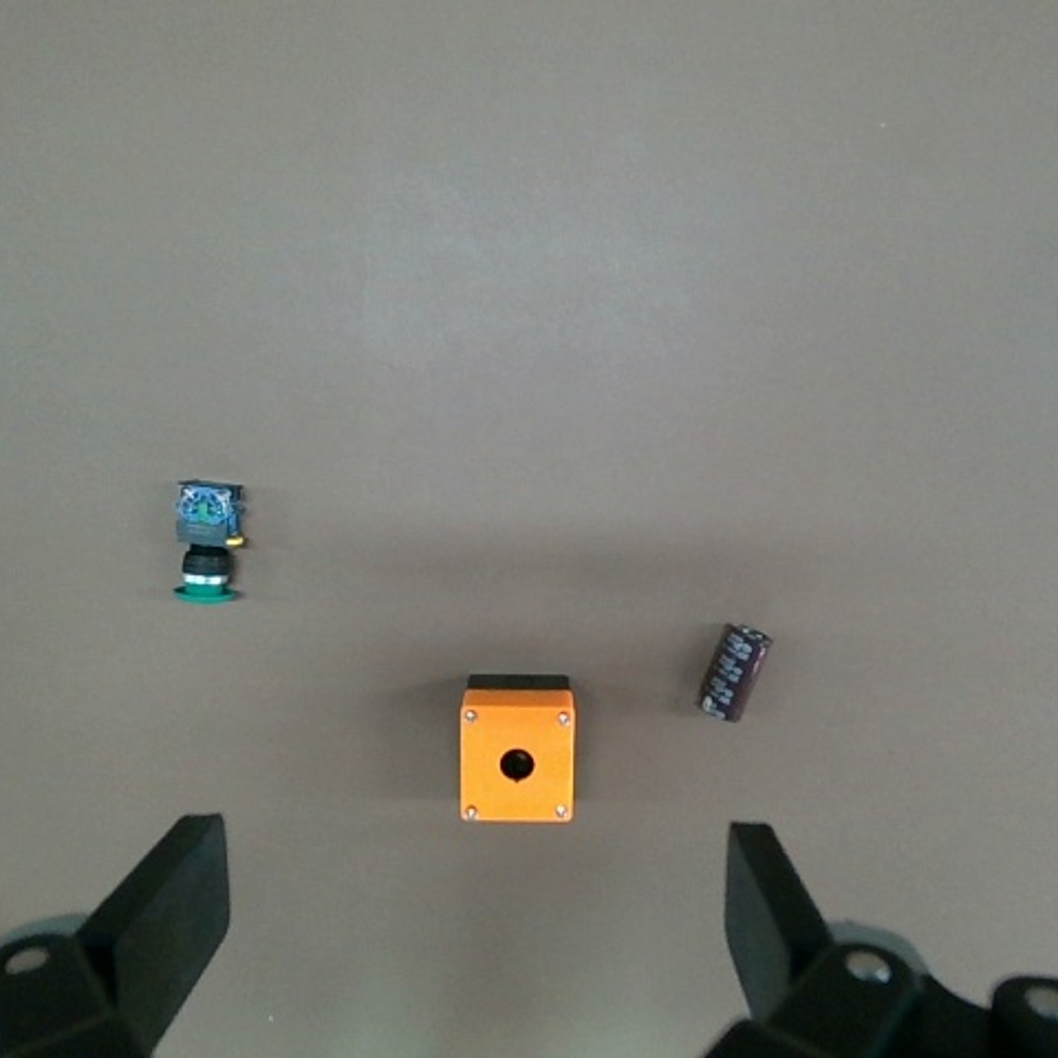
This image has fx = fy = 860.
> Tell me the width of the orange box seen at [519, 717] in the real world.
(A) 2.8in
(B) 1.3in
A
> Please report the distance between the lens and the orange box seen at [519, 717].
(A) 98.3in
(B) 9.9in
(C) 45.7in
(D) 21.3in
D
